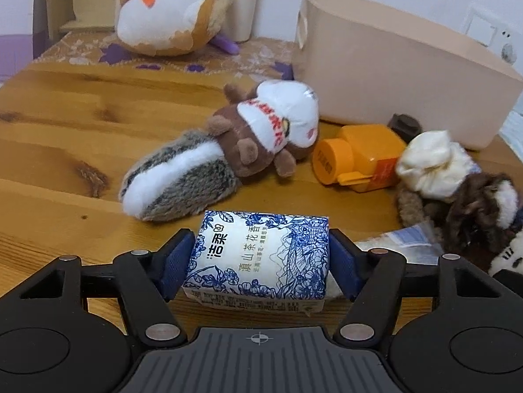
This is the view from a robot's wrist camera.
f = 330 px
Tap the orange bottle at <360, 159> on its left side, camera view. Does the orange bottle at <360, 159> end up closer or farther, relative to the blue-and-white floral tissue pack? farther
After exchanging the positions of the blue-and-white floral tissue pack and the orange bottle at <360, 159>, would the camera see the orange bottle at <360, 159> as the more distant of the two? no
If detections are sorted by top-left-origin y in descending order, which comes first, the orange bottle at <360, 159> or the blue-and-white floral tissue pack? the blue-and-white floral tissue pack
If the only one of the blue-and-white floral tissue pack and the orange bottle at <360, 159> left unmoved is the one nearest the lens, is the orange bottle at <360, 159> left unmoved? no
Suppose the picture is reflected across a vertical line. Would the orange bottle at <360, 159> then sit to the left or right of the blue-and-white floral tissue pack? left
